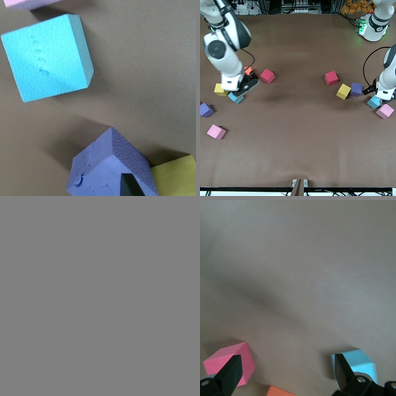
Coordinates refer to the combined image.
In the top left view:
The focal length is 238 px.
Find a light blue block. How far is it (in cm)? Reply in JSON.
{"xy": [46, 60], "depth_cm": 19.1}
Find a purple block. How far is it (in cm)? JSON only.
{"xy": [104, 175], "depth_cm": 21.6}
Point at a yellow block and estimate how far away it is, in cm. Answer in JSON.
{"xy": [187, 187], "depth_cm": 22.1}
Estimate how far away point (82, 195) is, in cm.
22.6
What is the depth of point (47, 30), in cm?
18.3
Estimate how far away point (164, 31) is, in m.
0.23
